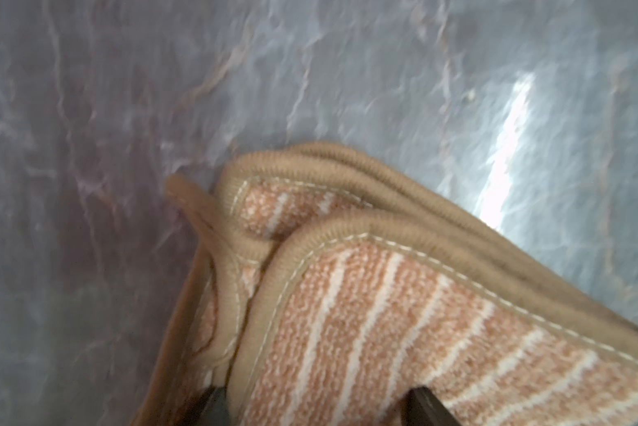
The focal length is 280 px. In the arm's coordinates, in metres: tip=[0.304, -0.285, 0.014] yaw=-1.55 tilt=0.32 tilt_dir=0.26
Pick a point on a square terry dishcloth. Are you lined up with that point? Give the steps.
Square terry dishcloth: at (394, 318)
Where the gripper would land: (316, 399)
Error right in the picture: about 0.024 m
Error up in the picture: about 0.031 m
Picture right, in the arm's axes = (cos(yaw), sin(yaw)) = (cos(-1.55), sin(-1.55)) = (0.021, -1.000)
Picture up, in the arm's axes = (-sin(yaw), cos(yaw)) = (1.000, 0.021)
Move = error right * picture right + error up * picture up = 0.024 * (0.021, -1.000) + 0.031 * (1.000, 0.021) = (0.032, -0.023) m
Target = tip + move = (0.304, -0.285) + (0.032, -0.023) = (0.336, -0.308) m
Length of the move = sqrt(0.032^2 + (-0.023)^2) = 0.039 m
Lined up (within 0.02 m)? 0.039 >= 0.02, so no
